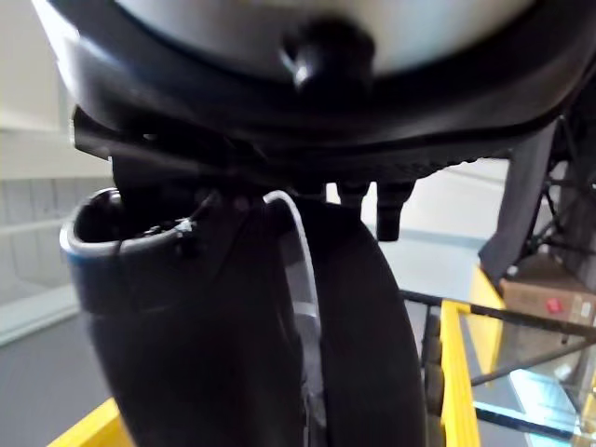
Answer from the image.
[request] Is the spot at pixel column 243, row 245 more than 3 centimeters from where the picture was taken?
[reply] Yes
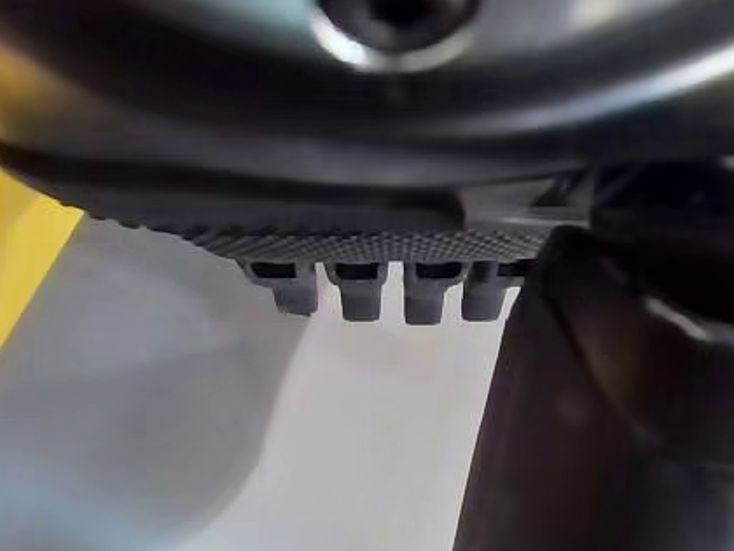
[request] Is the spot at pixel column 152, row 98 more than 2.1 centimeters from where the picture was taken?
[reply] Yes
